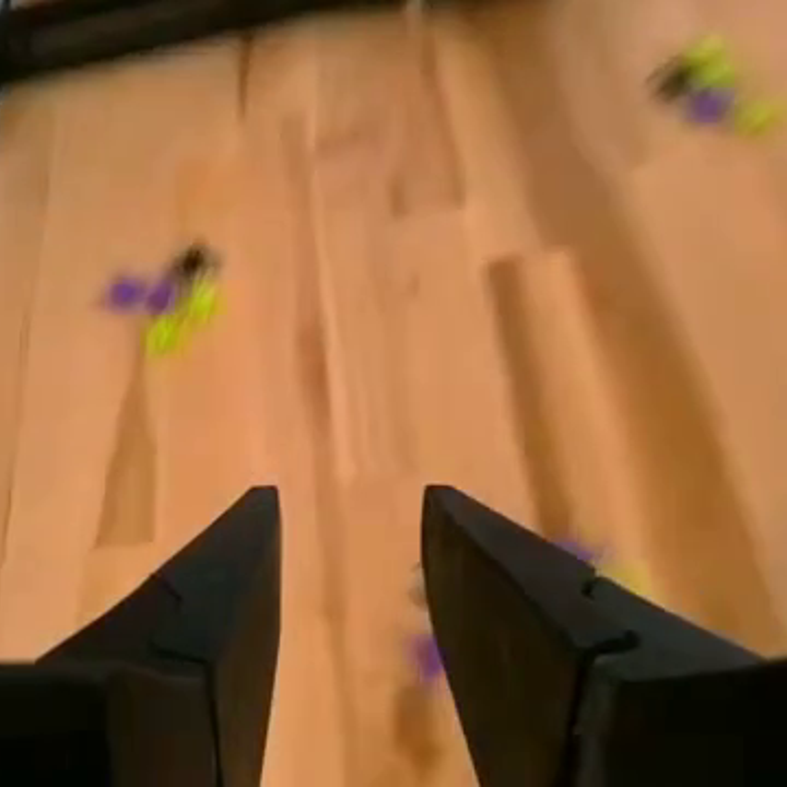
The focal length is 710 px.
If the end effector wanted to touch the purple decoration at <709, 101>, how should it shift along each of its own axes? right by 0.223m, up by 0.070m, forward by 0.334m
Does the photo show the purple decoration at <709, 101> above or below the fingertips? above
